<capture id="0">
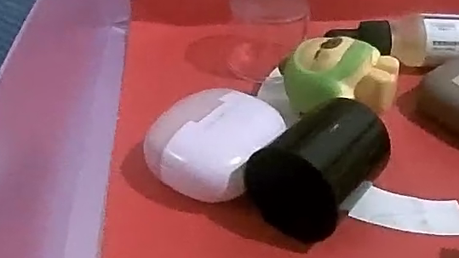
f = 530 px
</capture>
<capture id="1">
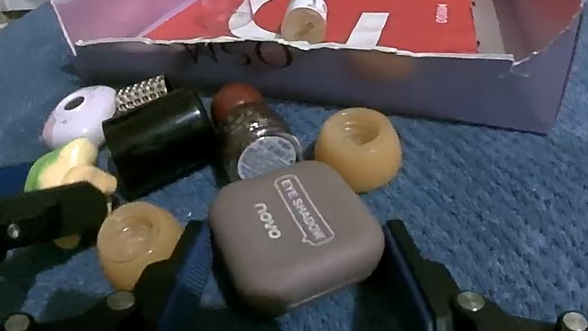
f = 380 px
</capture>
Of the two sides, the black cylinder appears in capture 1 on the left.
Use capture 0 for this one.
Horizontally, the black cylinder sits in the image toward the right.
